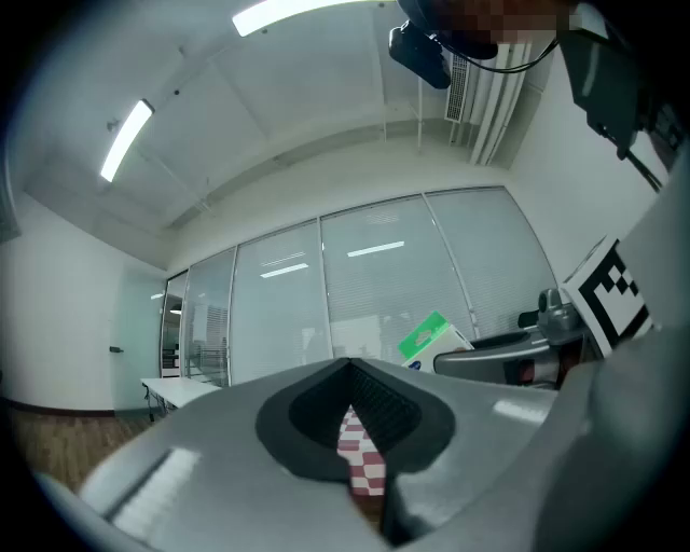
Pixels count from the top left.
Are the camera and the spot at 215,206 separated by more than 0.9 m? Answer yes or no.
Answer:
Yes
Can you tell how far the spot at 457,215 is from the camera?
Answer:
About 1.22 m
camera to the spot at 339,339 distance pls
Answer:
About 1.12 m
